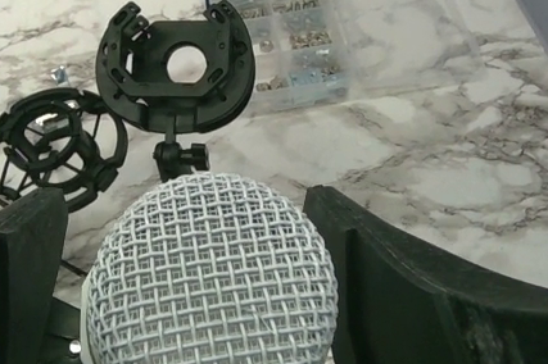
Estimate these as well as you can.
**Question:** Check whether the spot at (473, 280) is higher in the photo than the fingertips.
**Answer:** no

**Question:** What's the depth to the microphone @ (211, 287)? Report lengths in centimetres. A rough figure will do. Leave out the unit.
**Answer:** 8

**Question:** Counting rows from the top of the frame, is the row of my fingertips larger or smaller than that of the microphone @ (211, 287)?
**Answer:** smaller

